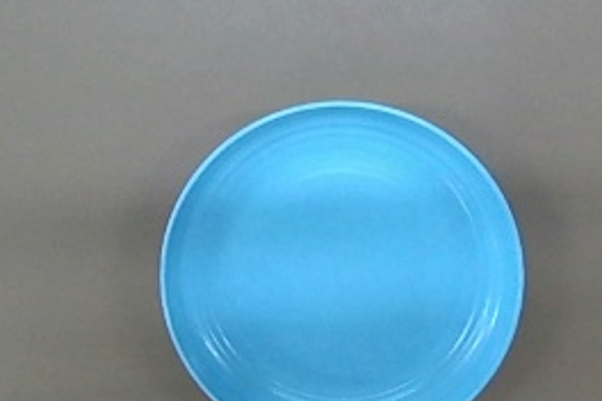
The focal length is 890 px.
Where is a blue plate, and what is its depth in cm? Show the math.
Pixel: (343, 254)
Opposite edges: (163, 277), (523, 277)
Size in pixels = 523 - 163 = 360 px
True size ~ 19.6 cm
Depth = focal length * true size / size in pixels = 890 * 19.6 / 360 = 48.5 cm
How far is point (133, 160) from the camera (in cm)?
49.6
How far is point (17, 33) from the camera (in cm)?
48.5
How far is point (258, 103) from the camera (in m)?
0.49
